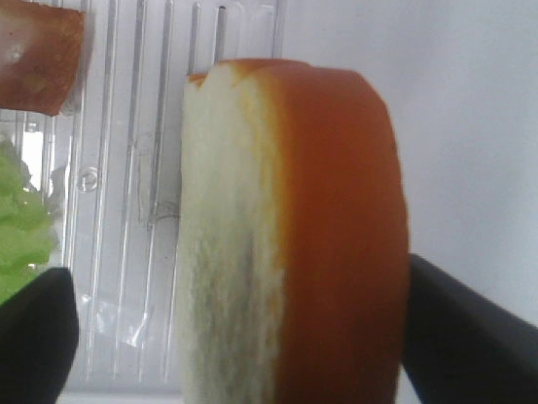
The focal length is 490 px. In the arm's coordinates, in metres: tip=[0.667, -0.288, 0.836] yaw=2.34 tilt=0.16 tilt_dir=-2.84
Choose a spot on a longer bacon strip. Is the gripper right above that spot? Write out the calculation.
Longer bacon strip: pixel (5, 52)
Spot straight below the gripper: (227, 295)
Offset right in the image ~ -0.078 m
Offset up in the image ~ 0.059 m
Image right, in the arm's axes = (cos(yaw), sin(yaw)) = (cos(2.34), sin(2.34)) = (-0.696, 0.718)
Image up, in the arm's axes = (-sin(yaw), cos(yaw)) = (-0.718, -0.696)
Move = offset right * image right + offset up * image up = -0.078 * (-0.696, 0.718) + 0.059 * (-0.718, -0.696) = (0.012, -0.097) m
Goal = tip + move = (0.667, -0.288) + (0.012, -0.097) = (0.679, -0.385) m
Length of the move = sqrt(0.012**2 + (-0.097)**2) = 0.098 m
Lined up (within 0.02 m)? 0.098 >= 0.02, so no
